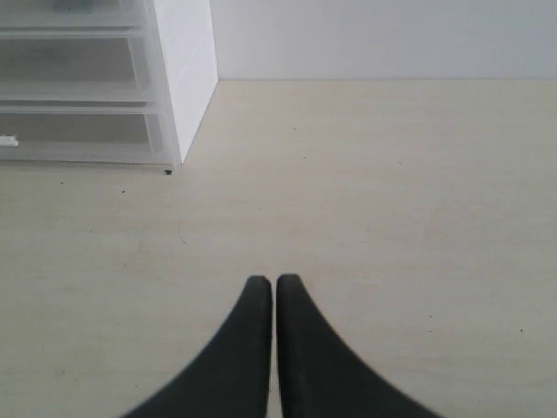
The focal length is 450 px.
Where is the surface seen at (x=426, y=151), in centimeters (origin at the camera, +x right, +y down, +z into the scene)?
(16.6, -6.5, 50.5)

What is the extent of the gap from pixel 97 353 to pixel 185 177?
210 millimetres

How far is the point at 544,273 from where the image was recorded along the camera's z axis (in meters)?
0.360

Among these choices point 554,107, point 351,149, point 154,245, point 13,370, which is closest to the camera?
point 13,370

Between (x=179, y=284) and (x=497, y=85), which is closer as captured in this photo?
(x=179, y=284)

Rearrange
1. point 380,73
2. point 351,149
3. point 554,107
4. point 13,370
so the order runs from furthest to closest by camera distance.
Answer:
point 380,73 > point 554,107 > point 351,149 > point 13,370

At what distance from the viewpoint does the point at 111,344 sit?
1.050ft

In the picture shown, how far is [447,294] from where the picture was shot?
347 mm

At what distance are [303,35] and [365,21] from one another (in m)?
0.086

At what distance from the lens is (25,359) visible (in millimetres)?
312

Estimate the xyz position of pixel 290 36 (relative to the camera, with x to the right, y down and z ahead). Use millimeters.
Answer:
(17, -243, 624)

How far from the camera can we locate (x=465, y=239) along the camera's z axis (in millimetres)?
393

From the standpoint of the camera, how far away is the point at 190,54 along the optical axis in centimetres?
51.0

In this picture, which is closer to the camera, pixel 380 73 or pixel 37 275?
pixel 37 275

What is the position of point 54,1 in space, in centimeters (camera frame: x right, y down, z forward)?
(-20.0, -18.5, 39.6)

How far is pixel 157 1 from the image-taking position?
395 mm

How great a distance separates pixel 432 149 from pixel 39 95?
415 millimetres

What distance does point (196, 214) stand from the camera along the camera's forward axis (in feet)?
1.408

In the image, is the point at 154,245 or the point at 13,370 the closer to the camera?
the point at 13,370

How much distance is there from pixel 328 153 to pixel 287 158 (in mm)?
48

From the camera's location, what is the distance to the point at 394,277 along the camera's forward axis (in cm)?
36.0

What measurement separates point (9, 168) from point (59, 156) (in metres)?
0.060

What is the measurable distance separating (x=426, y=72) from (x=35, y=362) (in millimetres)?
587
